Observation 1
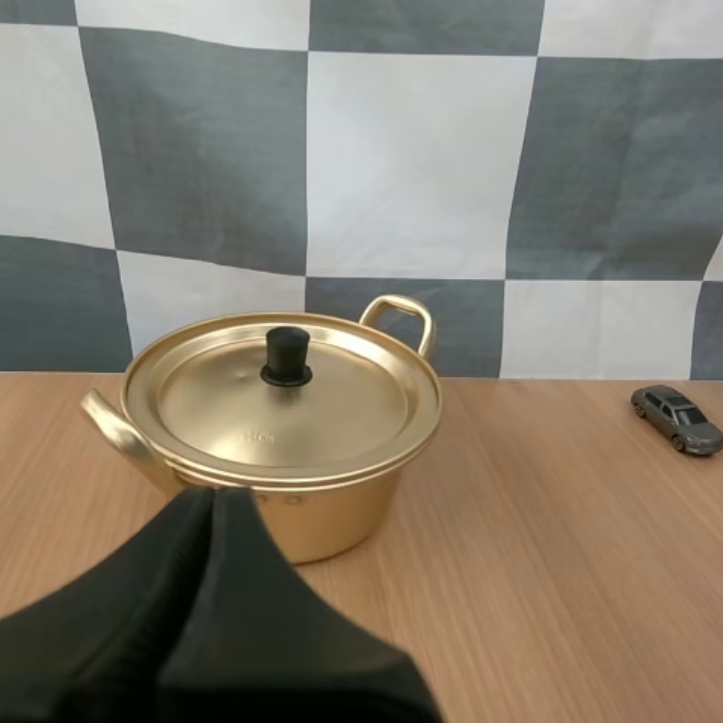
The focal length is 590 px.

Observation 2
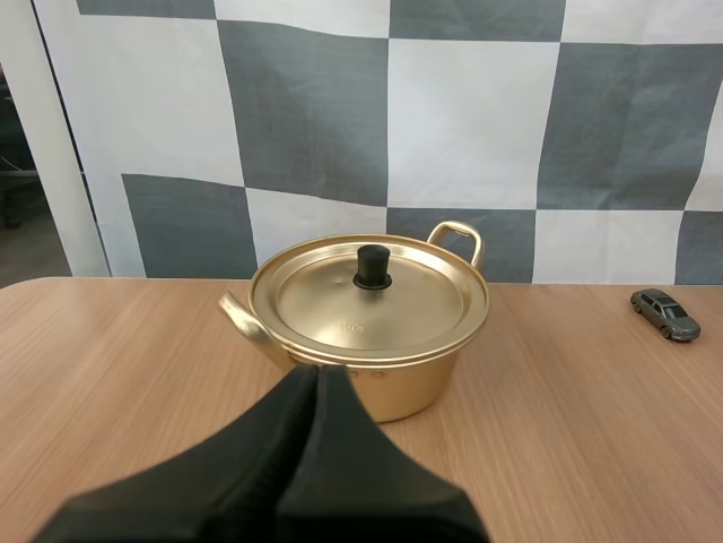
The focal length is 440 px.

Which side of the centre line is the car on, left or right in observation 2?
right
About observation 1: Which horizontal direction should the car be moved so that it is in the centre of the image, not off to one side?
left
